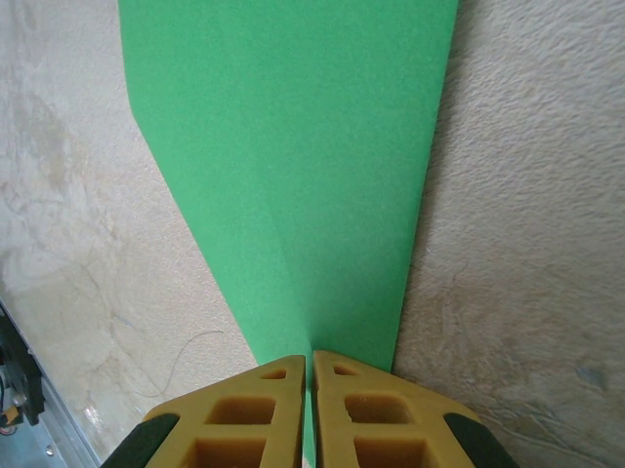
whether the spot at 389,245 is farther from the viewer than the spot at 145,22
True or false? False.
whether the spot at 248,115 is farther from the viewer than the spot at 162,393
True or false? False.
what is distance of the spot at 342,191 to the camera
A rough figure will do. About 3 inches.
